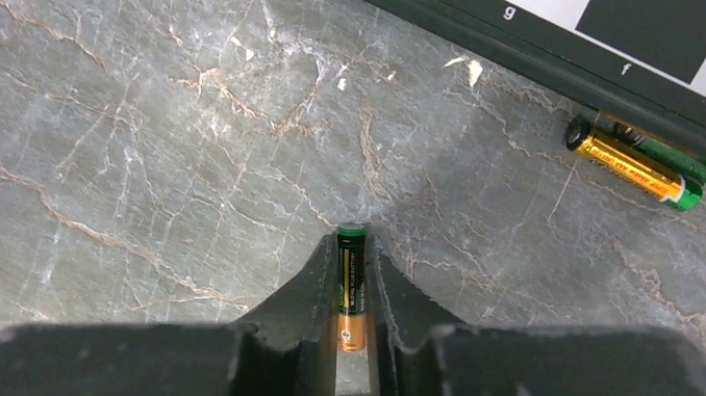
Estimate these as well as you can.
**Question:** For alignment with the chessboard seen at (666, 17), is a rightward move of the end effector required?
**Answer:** Yes

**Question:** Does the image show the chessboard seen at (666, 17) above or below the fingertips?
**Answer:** Above

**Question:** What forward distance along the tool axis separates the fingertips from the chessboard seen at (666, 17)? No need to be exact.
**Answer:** About 3 cm

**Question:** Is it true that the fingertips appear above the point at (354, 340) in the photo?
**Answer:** Yes

